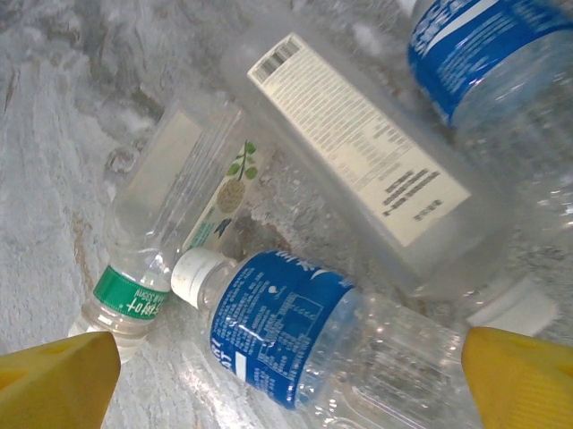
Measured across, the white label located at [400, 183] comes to 33 mm.
